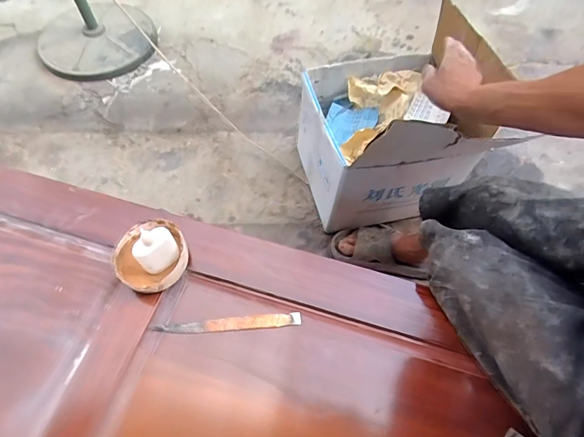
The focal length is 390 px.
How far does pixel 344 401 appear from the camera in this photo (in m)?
0.48

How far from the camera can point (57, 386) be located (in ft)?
1.54

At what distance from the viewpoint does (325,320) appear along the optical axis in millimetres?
522

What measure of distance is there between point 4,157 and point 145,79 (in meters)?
0.57

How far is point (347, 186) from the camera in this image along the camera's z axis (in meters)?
0.92

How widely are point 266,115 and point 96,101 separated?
0.60 meters

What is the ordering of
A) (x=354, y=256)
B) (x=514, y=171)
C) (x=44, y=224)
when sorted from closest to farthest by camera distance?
(x=44, y=224) < (x=354, y=256) < (x=514, y=171)

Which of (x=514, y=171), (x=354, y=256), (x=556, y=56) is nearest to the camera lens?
(x=354, y=256)

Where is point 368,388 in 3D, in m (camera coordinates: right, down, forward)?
(0.097, 0.214, 0.486)

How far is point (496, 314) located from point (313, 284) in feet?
0.75

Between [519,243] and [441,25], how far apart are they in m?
0.72

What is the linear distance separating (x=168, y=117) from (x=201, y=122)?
0.13m

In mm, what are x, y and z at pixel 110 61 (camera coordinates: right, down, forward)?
(-692, -600, 1472)

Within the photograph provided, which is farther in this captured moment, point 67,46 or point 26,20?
point 26,20

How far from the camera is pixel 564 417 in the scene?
40.4cm

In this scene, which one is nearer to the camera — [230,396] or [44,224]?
[230,396]

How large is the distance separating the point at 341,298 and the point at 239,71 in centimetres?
131.4

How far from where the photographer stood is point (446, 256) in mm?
509

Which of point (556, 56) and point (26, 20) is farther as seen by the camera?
point (26, 20)

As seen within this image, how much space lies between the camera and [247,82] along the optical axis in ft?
5.02

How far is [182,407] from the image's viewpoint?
1.522 feet

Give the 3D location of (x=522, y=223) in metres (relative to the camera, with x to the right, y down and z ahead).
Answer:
(0.306, 0.007, 0.512)

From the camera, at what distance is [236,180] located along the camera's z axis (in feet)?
3.95
